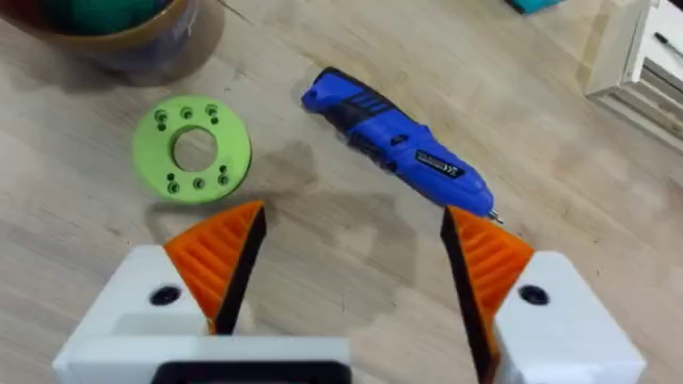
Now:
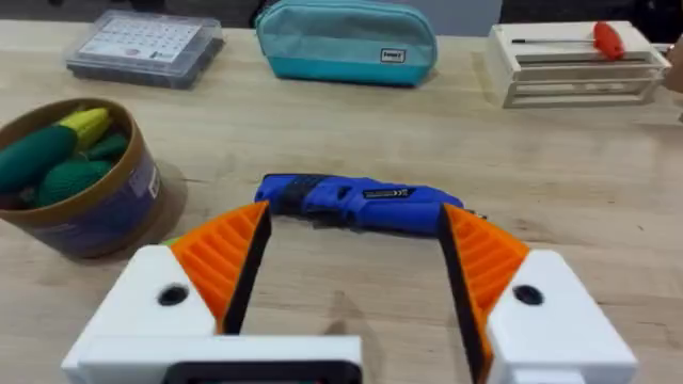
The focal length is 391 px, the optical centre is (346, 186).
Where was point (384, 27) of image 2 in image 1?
out of view
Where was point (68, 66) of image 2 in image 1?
out of view
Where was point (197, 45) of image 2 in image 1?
out of view
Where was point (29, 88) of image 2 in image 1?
out of view
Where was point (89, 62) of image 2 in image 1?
out of view
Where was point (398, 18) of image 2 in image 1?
out of view
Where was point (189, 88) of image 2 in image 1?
out of view
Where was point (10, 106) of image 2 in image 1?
out of view
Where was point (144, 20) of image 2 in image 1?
out of view
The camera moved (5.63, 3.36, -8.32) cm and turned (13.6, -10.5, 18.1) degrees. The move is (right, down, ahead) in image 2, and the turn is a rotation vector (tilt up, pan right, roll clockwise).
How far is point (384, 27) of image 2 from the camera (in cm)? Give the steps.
In image 1: out of view, so can't triangulate
Depth ≈ 40.1 cm
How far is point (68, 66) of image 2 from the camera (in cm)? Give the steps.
In image 1: out of view, so can't triangulate
Depth ≈ 46.1 cm
